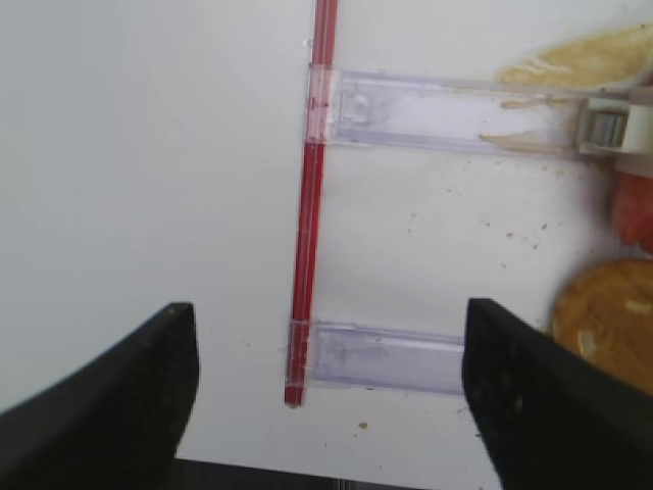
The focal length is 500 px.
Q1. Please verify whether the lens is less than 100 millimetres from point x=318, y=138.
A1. Nope.

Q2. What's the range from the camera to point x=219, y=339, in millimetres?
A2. It's about 288 millimetres away.

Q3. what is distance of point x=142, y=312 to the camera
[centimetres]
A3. That's 28.8 centimetres.

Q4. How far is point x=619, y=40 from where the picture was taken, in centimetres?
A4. Approximately 23.7 centimetres.

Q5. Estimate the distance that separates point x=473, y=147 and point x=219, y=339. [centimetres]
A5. About 17.6 centimetres, straight-line.

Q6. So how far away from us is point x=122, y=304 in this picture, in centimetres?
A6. Looks like 28.8 centimetres.

